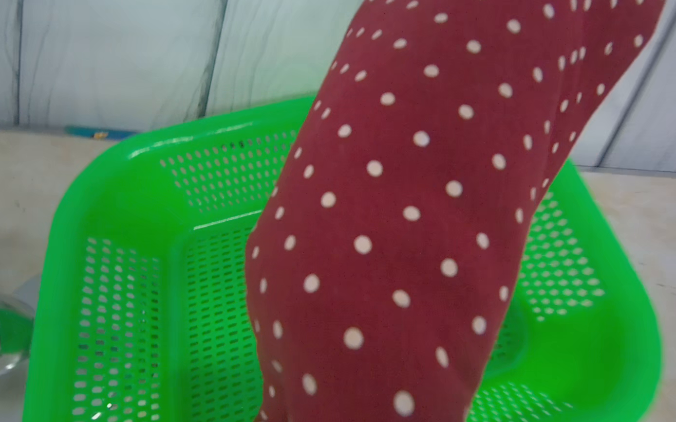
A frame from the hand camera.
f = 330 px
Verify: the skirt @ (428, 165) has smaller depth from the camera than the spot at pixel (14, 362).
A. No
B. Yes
B

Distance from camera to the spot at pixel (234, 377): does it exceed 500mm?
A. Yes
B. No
B

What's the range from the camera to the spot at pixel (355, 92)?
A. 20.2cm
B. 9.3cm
B

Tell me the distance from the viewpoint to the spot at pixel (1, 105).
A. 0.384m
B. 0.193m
A

